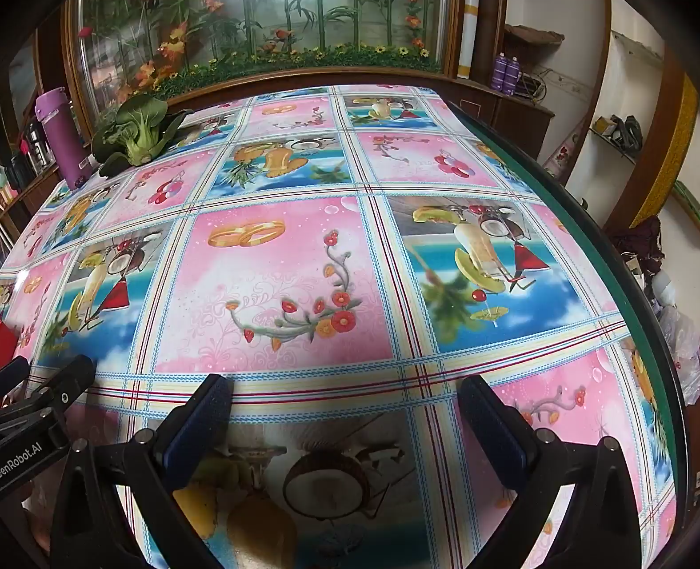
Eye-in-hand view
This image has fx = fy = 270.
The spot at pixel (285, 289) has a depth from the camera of 5.7in.
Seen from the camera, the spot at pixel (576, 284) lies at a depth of 6.0in.
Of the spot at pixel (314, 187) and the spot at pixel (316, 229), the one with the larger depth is the spot at pixel (314, 187).
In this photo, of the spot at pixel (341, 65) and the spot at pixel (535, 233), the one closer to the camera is the spot at pixel (535, 233).
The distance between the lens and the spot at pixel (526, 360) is 4.6in.
